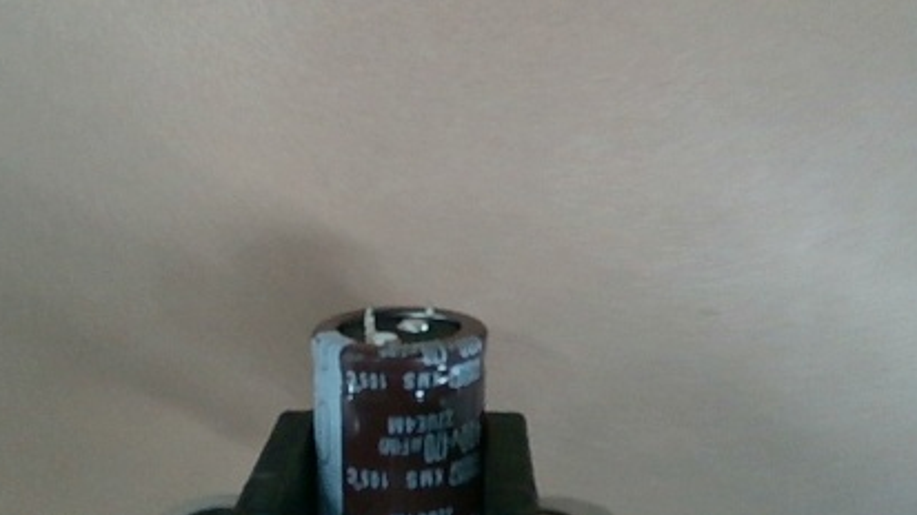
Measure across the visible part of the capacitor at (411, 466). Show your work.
Actual size ≈ 2.6 cm
Edge pixels: (318, 466), (480, 466)
Apparent size = 480 - 318 = 162 px
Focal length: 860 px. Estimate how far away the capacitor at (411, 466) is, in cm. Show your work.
Distance from the camera = focal length * actual size / apparent size = 860 * 2.6 / 162 = 13.8 cm
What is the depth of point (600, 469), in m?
0.20
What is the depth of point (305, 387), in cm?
19.2
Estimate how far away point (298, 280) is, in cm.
18.9
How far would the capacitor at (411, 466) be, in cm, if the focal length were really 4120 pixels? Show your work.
Distance from the camera = focal length * actual size / apparent size = 4120 * 2.6 / 162 = 66.1 cm
